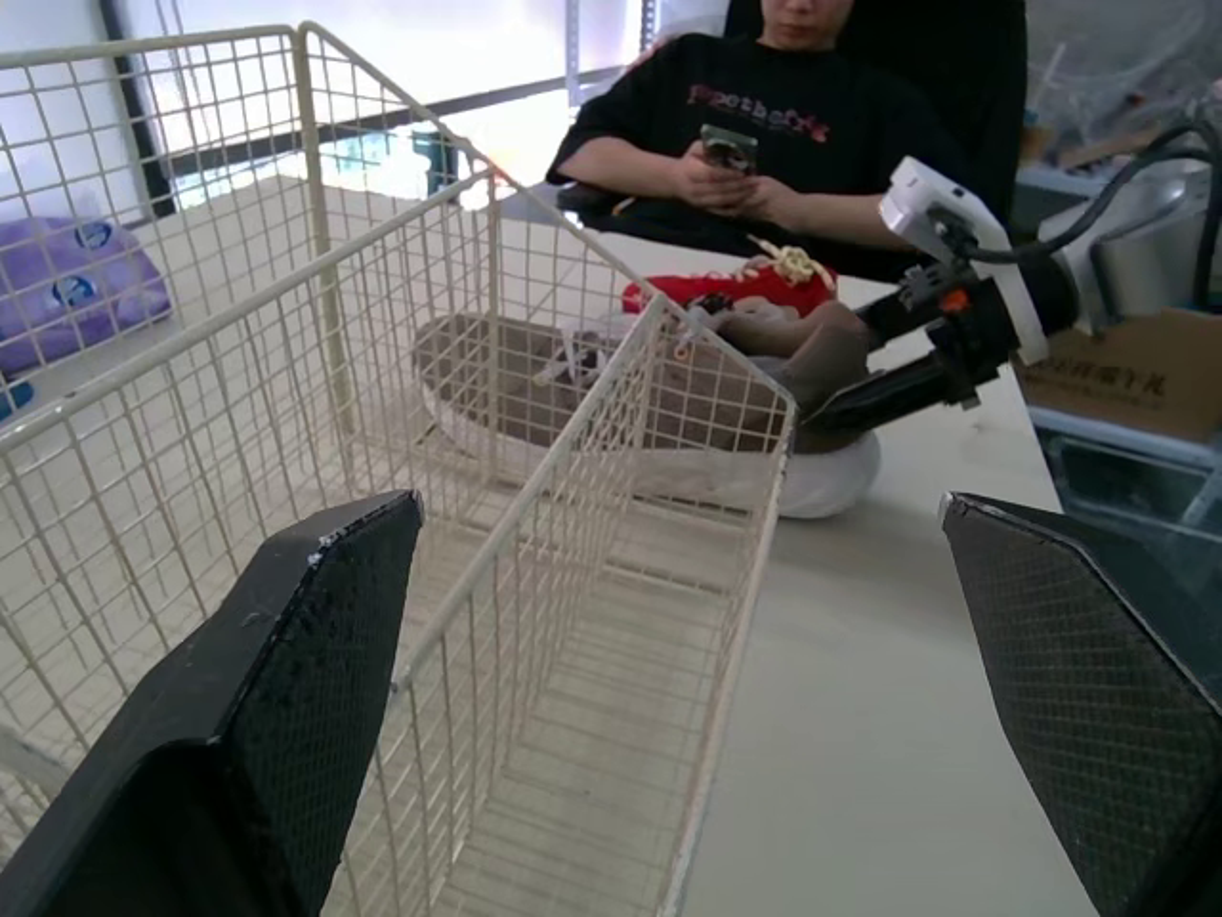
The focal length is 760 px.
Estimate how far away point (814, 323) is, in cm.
41.1
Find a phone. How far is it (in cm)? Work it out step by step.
Position in the image: (732, 151)
Opposite edges: (703, 142), (754, 157)
Span in the image = √((754 − 703)² + (157 − 142)²) = 53 px
Real span ≈ 7.1 cm
Depth = focal length × real span ÷ span in the image = 760 × 7.1 ÷ 53 = 101.8 cm
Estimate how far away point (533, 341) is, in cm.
44.6
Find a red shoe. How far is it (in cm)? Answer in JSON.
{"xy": [787, 277], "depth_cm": 56.1}
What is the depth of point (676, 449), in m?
0.389
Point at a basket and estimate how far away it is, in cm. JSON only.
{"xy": [583, 593], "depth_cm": 34.9}
